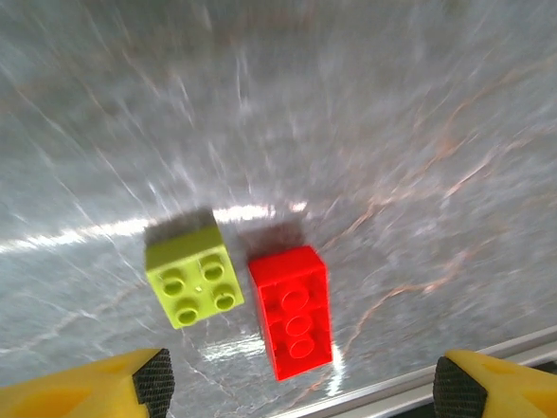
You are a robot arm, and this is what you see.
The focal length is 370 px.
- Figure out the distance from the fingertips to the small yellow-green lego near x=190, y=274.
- approximately 7.1 cm
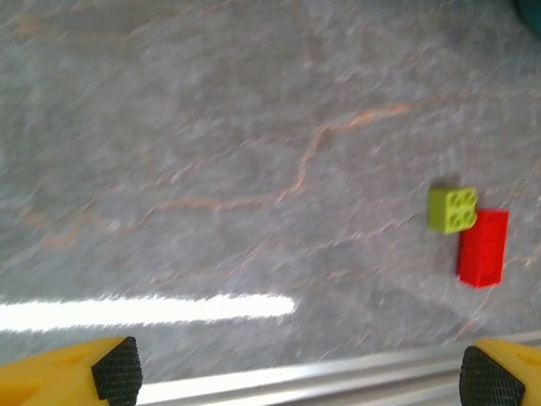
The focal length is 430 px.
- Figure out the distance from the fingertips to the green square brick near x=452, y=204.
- approximately 26.0 cm
